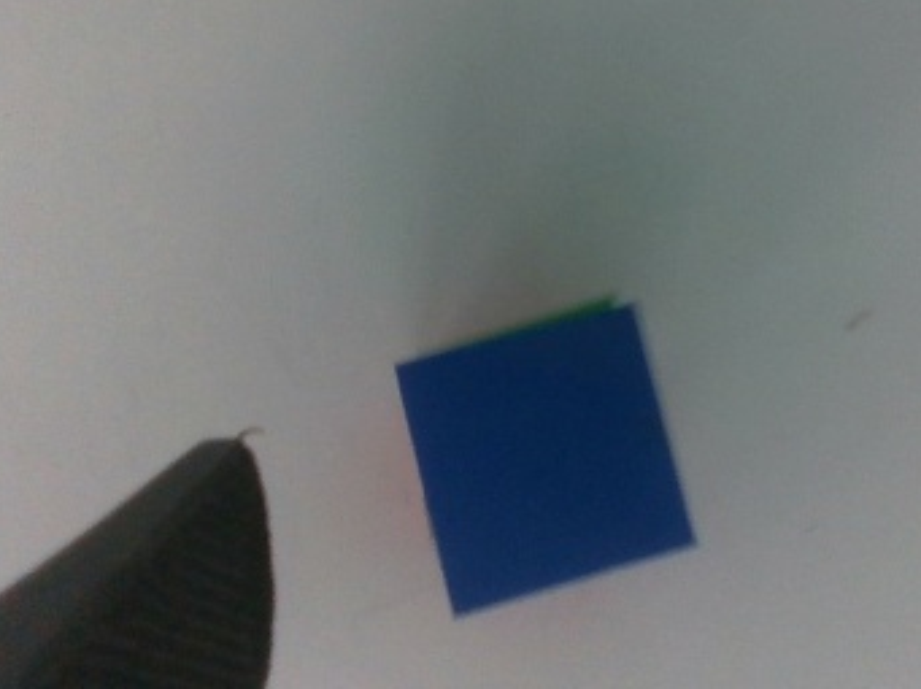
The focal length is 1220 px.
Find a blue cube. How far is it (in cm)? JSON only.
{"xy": [544, 460], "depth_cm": 24.5}
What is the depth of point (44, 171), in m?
0.390
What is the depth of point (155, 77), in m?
0.401
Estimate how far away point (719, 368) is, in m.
0.399
